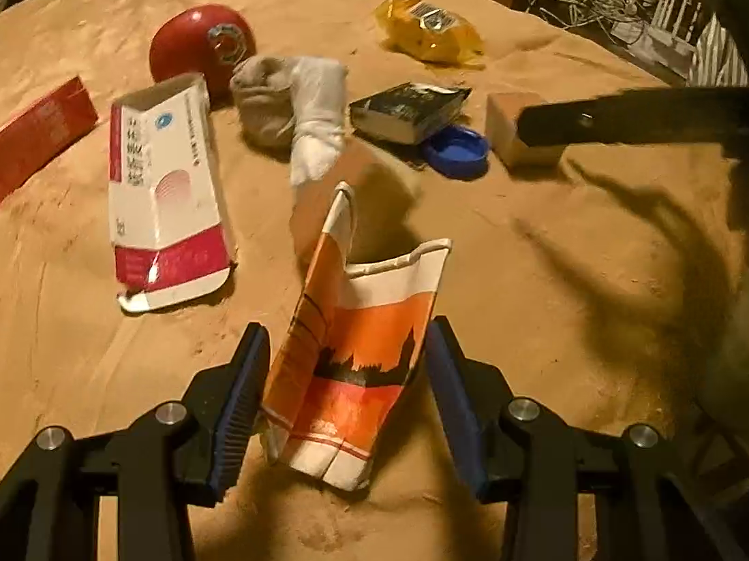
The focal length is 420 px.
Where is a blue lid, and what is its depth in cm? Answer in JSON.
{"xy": [457, 150], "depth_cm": 23.6}
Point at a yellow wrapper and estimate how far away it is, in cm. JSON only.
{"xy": [427, 30], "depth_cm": 31.1}
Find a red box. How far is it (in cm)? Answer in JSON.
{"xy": [10, 157], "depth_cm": 19.5}
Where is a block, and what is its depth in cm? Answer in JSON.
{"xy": [508, 129], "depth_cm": 22.2}
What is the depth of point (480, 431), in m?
0.07
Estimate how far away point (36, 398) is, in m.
0.12
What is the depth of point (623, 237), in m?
0.20
